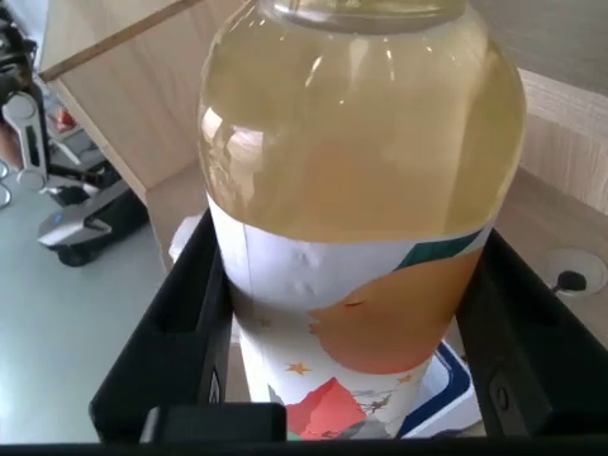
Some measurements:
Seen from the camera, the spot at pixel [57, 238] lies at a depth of 1.84 meters.
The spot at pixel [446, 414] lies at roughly 0.36 meters from the camera.
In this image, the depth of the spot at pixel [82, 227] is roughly 1.86 meters.
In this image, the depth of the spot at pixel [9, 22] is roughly 1.63 meters.
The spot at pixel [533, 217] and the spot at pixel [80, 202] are 2.04 meters apart.
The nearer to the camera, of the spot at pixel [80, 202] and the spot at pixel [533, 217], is the spot at pixel [533, 217].
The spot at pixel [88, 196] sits 1.99 meters from the camera.
